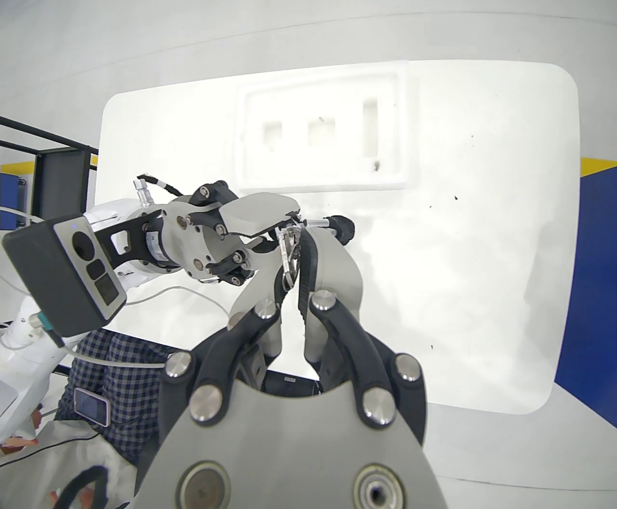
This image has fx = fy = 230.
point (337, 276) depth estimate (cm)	9.6
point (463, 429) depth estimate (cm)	91.5
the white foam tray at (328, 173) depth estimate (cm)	40.0
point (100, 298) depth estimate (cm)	13.6
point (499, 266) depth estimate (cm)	37.0
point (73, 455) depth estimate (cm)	52.8
